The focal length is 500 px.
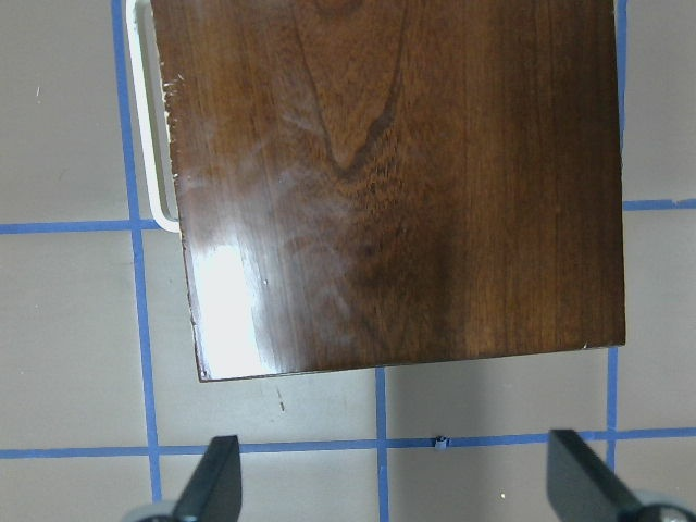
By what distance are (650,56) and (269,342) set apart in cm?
46.2

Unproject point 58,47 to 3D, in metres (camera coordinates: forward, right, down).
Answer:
(0.489, -0.285, -0.210)

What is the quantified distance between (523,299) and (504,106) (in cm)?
11.2

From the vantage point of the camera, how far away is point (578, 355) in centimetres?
52.1

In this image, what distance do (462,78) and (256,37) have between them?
11.8cm

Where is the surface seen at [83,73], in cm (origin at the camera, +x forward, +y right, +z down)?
(49.2, -26.2, -18.5)

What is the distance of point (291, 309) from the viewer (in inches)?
11.76

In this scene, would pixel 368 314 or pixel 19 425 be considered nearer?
pixel 368 314

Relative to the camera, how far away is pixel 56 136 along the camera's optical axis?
1.634ft

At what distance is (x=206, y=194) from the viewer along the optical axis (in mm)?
291

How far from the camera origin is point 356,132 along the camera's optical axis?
288 mm

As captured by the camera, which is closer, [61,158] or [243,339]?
[243,339]

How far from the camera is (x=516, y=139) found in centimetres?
28.8

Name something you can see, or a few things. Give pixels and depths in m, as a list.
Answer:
- white handle [147,129]: 0.343 m

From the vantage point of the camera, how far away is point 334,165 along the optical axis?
0.290m

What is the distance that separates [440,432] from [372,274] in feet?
0.983

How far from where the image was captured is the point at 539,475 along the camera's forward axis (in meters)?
0.534

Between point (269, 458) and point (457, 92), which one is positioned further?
point (269, 458)
